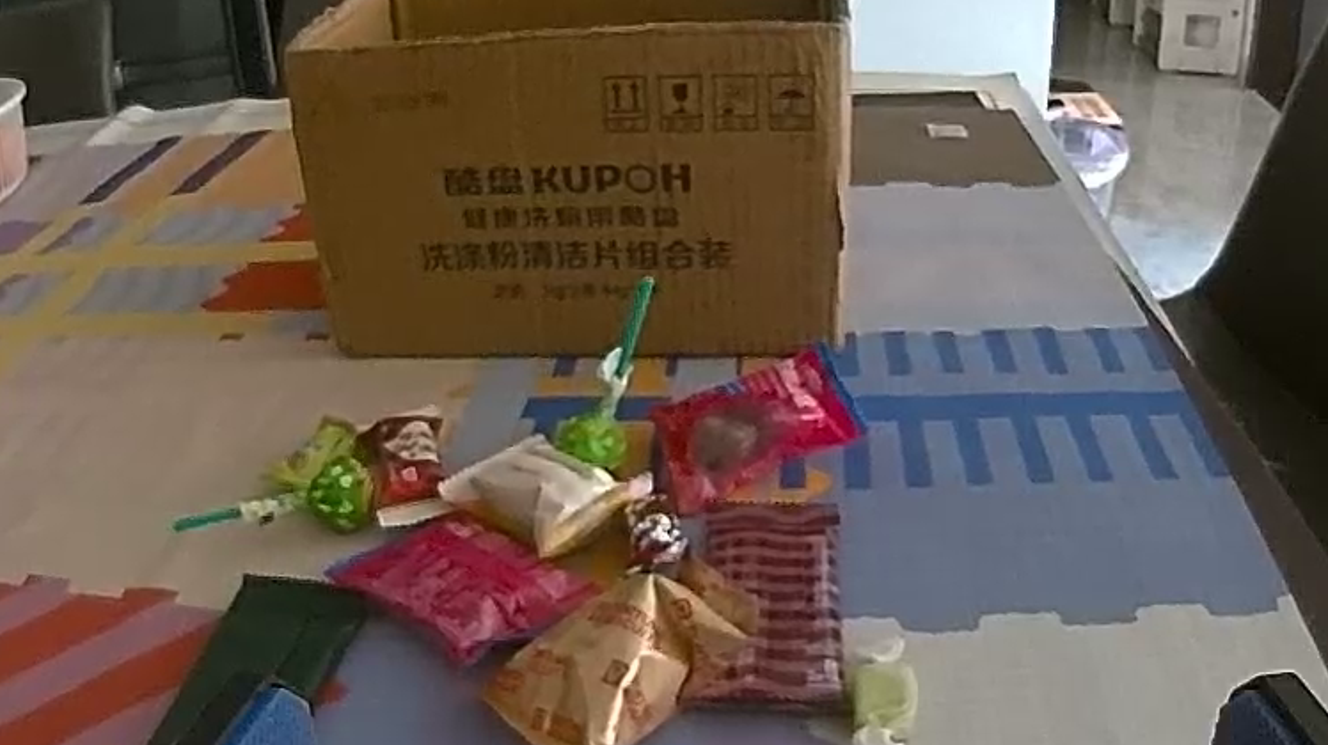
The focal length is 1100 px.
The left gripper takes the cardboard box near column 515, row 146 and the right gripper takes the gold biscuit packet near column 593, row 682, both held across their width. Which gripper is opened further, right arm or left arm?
left arm
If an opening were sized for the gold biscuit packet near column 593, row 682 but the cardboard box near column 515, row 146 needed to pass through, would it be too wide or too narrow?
too narrow
